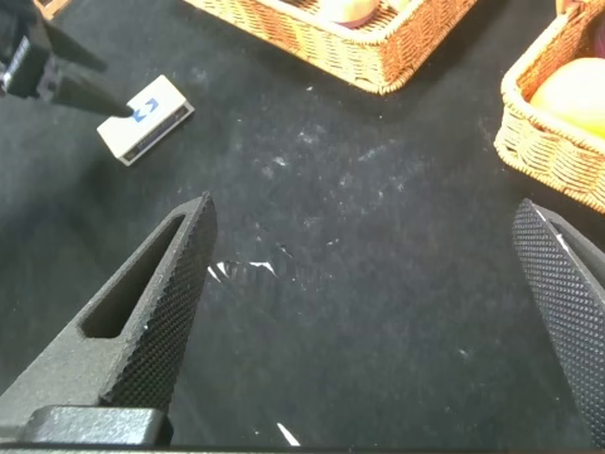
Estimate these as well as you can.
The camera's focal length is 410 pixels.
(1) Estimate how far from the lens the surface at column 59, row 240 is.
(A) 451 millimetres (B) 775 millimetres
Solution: (A) 451 millimetres
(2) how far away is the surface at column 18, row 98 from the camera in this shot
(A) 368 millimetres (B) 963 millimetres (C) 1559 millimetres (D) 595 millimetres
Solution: (D) 595 millimetres
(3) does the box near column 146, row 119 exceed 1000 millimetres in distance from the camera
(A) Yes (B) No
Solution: (B) No
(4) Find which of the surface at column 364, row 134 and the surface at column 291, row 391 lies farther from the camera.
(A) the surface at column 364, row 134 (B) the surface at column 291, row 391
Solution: (A) the surface at column 364, row 134
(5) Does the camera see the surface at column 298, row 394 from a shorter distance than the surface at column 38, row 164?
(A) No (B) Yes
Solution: (B) Yes
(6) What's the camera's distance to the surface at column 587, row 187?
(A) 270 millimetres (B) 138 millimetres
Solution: (A) 270 millimetres
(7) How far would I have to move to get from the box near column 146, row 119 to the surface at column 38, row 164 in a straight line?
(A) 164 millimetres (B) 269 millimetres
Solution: (A) 164 millimetres
